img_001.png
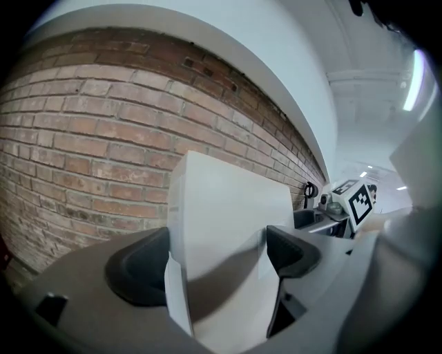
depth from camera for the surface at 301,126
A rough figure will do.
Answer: 20 inches.
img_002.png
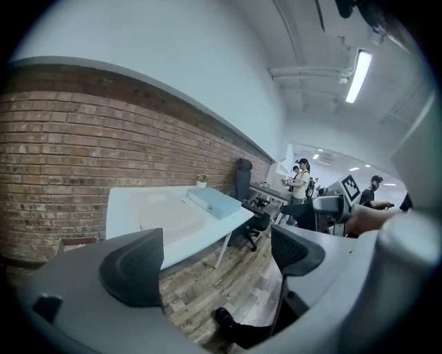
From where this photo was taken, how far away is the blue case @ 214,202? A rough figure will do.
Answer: 25 inches.
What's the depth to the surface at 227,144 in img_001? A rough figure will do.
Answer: 16 inches.
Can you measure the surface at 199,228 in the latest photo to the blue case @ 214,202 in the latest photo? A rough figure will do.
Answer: 9 inches.
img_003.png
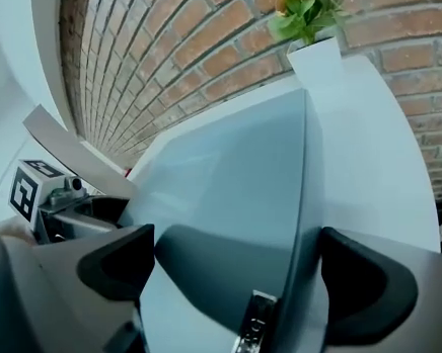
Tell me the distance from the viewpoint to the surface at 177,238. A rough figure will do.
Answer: 4 inches.
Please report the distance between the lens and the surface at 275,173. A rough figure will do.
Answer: 3 inches.
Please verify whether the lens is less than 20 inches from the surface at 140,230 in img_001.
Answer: Yes.
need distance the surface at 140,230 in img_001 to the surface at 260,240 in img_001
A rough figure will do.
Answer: 16 inches.
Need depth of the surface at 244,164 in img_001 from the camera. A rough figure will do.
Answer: 18 inches.
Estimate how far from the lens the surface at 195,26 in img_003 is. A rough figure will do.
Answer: 9 inches.
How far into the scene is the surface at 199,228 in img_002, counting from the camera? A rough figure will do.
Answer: 16 inches.
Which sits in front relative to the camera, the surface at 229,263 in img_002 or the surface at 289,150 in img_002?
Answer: The surface at 229,263 in img_002.
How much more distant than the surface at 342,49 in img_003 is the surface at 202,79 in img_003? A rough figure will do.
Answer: 8 inches.
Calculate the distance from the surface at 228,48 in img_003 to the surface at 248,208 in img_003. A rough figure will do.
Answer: 13 inches.
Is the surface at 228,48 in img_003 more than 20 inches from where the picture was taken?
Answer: No.
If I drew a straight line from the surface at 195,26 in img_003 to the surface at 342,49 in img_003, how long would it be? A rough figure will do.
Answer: 12 inches.
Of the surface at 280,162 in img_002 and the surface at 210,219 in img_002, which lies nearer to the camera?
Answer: The surface at 210,219 in img_002.
